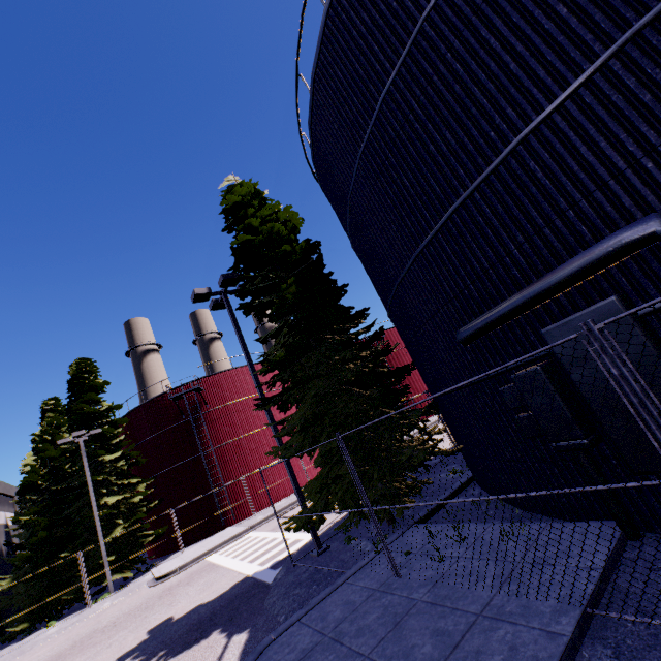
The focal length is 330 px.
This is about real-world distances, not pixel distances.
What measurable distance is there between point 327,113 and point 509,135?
5793 millimetres

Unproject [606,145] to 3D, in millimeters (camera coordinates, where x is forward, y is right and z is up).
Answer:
(4426, 3700, 2483)

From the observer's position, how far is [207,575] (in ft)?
48.5

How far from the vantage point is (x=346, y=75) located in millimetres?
8055

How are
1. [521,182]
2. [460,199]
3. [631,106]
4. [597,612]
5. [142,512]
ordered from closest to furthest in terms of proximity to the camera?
[597,612] < [631,106] < [521,182] < [460,199] < [142,512]

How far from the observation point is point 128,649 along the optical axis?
10.3m

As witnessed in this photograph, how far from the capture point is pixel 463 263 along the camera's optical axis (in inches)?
258

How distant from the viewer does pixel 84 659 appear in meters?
11.2

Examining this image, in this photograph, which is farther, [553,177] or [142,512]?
[142,512]

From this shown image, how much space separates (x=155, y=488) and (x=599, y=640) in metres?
31.2

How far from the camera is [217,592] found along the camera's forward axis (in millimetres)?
11836

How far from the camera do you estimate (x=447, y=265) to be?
6.93 m

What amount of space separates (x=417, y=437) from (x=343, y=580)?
5.33 meters

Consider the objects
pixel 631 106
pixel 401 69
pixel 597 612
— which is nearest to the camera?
pixel 597 612

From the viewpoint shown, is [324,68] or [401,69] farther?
[324,68]

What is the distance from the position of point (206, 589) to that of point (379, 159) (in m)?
16.1

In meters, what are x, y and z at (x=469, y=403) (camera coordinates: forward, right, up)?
(7.81, 3.28, -1.72)

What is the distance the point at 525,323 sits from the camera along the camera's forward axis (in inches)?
226

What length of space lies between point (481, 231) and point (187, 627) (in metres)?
13.3

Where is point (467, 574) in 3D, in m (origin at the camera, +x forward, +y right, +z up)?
(5.69, 2.35, -4.20)

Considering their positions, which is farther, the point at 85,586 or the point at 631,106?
the point at 85,586

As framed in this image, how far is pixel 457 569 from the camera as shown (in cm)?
598

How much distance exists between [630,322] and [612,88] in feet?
10.0
